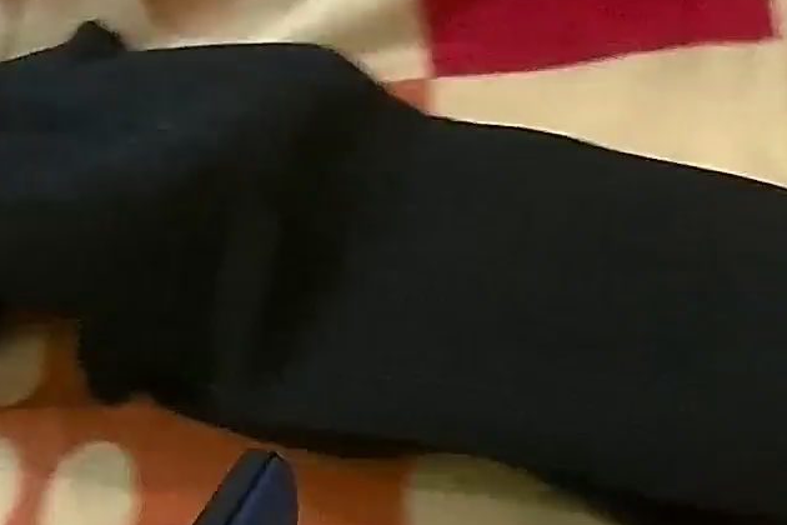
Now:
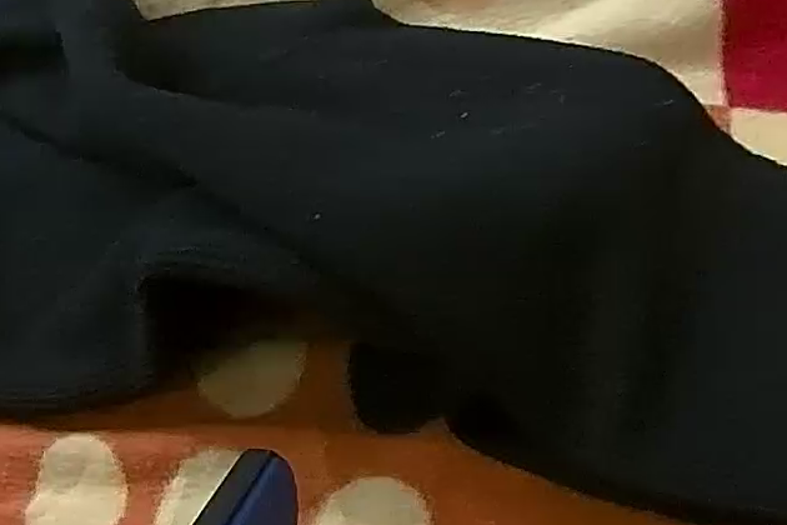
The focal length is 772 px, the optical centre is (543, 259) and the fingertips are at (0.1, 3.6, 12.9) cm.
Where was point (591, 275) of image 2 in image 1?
[226, 238]
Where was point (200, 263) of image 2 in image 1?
out of view
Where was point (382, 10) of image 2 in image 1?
[123, 42]
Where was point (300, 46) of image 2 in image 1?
[48, 83]
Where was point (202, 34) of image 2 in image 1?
out of view
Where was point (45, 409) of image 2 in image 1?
out of view
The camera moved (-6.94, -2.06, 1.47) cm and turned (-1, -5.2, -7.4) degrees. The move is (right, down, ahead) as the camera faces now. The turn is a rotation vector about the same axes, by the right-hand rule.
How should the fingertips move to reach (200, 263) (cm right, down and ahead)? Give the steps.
Same point in image 1: out of view, so can't triangulate
Estimated depth ≈ 14.8 cm
Right of the camera ≈ -7.1 cm
Down from the camera ≈ 0.1 cm
Offset = (right, down, depth) - fingertips = (-7.1, 0.1, 14.8) - (0.1, 3.6, 12.9) = (-7.2, -3.5, 1.9) cm
Would the fingertips close on that exact spot? no
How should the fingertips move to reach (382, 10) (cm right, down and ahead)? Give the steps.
Same point in image 1: (123, 42)
Lens distortion: too large to triangulate
Estimated depth ≈ 25.2 cm
Right of the camera ≈ -5.5 cm
Down from the camera ≈ -8.6 cm
Offset = (right, down, depth) - fingertips = (-5.5, -8.6, 25.2) - (0.1, 3.6, 12.9) = (-5.6, -12.2, 12.3) cm
Would the fingertips close on that exact spot? no
